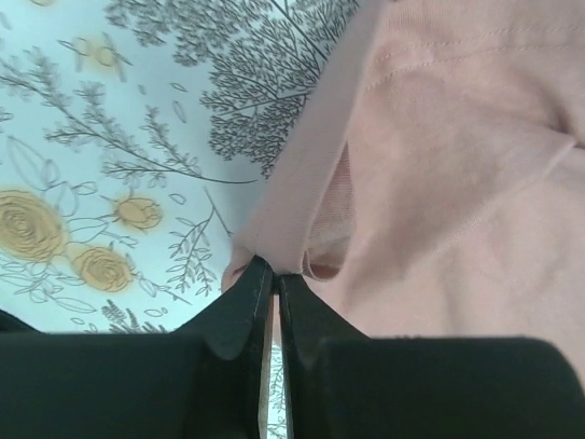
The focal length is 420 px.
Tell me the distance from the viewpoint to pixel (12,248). 19.6 centimeters
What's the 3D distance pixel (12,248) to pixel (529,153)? 23.1 centimeters
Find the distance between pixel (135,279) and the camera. 20.6 centimeters
